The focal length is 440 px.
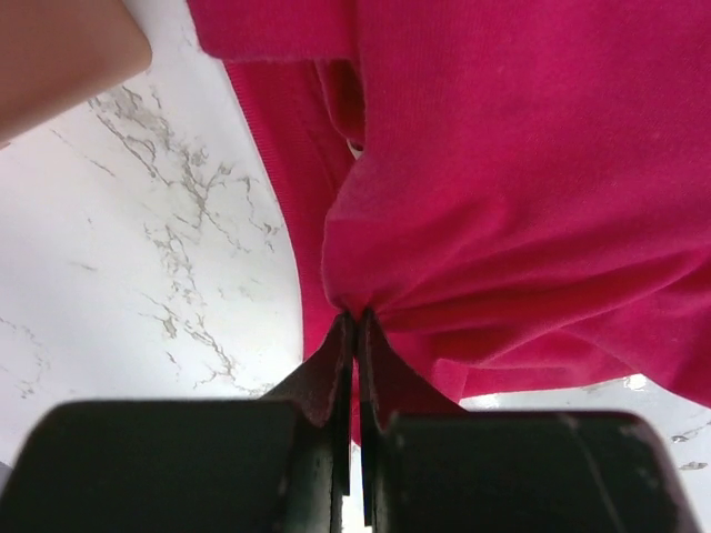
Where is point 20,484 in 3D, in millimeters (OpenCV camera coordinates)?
(-24, 15, 30)

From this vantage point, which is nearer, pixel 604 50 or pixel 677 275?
pixel 604 50

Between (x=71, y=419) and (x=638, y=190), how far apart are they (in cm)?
12.3

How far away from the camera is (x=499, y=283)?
13.0 cm

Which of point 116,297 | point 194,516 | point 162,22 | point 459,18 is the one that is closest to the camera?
point 194,516

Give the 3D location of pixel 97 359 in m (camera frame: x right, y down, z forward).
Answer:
(-0.127, 0.044, 0.207)

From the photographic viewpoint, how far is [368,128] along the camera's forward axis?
98 mm

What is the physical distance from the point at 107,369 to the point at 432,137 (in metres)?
0.197

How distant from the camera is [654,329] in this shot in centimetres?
13.3

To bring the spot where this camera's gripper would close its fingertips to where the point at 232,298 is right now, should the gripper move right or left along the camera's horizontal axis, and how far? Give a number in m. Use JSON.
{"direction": "left", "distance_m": 0.048}

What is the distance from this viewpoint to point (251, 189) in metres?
0.136

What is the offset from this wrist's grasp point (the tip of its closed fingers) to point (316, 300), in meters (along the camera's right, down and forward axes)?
(-0.015, -0.007, 0.009)

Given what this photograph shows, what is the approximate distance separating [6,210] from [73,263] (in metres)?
0.028

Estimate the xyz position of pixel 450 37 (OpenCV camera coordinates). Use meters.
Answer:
(0.017, -0.046, 0.085)

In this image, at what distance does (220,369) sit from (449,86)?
0.159m

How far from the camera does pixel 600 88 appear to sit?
97 millimetres

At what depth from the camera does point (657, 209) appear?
111mm

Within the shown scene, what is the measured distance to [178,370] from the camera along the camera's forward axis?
203 millimetres

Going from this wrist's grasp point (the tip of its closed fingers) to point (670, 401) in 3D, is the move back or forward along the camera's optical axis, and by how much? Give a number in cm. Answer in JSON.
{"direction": "forward", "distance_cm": 2.2}

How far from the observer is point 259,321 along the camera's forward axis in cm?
17.4

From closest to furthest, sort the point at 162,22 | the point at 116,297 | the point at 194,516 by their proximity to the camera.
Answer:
the point at 194,516, the point at 162,22, the point at 116,297

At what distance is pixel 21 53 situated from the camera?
3.16 inches

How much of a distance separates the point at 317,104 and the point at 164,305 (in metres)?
0.109

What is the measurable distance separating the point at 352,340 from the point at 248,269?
59 mm

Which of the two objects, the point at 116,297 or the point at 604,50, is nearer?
the point at 604,50

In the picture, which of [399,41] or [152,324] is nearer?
[399,41]

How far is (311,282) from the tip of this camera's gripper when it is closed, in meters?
0.021
